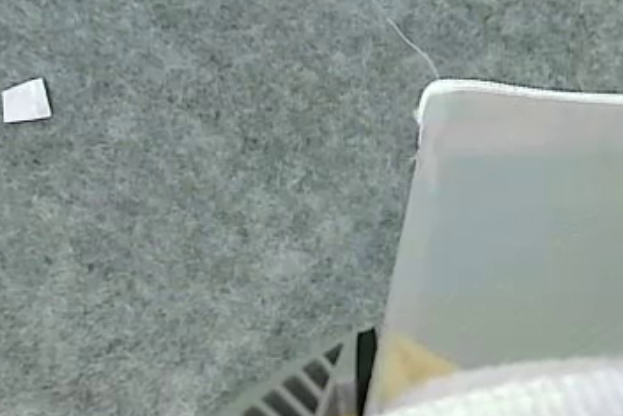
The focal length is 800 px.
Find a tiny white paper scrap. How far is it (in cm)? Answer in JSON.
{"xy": [27, 103], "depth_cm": 26.1}
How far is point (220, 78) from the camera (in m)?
0.267
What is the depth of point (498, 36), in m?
0.277
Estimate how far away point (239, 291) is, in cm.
27.2
